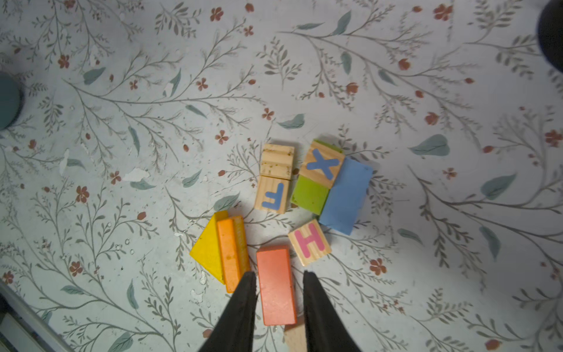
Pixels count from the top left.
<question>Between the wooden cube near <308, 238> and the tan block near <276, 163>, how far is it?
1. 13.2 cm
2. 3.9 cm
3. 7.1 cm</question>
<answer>3</answer>
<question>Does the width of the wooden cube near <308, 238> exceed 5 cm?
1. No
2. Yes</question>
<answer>1</answer>
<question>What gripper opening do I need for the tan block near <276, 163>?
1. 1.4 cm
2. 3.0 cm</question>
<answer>2</answer>
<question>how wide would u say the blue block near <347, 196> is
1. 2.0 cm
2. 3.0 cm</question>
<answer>2</answer>
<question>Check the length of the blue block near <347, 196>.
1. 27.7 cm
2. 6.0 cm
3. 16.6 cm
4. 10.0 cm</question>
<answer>2</answer>
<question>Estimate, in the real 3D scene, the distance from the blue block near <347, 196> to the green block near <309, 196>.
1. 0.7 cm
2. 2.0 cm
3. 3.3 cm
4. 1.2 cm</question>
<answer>3</answer>
